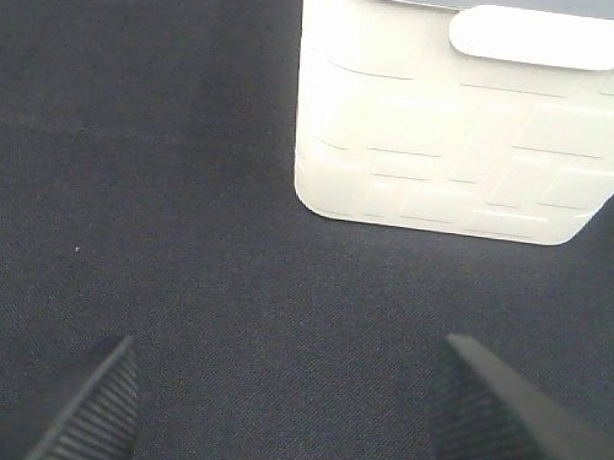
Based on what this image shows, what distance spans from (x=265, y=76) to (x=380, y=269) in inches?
8.60

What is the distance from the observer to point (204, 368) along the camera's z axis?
371 millimetres

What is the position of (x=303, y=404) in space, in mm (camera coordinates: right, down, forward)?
(-2, 103, 365)

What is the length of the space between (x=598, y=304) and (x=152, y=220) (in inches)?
12.43

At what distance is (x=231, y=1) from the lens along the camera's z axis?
610 millimetres

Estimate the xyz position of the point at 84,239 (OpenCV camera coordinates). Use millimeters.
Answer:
(-153, 7, 417)

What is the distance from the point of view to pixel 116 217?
1.414 ft

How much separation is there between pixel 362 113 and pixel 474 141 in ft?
0.224

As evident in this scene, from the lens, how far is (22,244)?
0.409 m

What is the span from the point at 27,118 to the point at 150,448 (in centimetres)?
28.6

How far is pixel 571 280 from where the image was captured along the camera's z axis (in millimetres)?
445

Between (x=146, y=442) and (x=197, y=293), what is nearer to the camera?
(x=146, y=442)

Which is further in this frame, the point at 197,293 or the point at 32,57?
the point at 32,57

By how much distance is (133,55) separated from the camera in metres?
0.542

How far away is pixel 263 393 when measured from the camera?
1.201 feet

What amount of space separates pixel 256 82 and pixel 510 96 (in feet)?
0.879

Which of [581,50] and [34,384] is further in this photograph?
[34,384]

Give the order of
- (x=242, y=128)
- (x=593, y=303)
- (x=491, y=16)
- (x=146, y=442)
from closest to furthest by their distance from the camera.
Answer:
(x=491, y=16) < (x=146, y=442) < (x=593, y=303) < (x=242, y=128)

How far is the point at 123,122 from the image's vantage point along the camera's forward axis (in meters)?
0.490

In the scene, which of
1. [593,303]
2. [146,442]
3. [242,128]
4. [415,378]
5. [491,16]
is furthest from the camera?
[242,128]

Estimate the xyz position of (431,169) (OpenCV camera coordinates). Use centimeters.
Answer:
(7.7, -3.8, 38.5)

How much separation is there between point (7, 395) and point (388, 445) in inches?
8.59

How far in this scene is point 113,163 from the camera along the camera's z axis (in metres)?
0.461
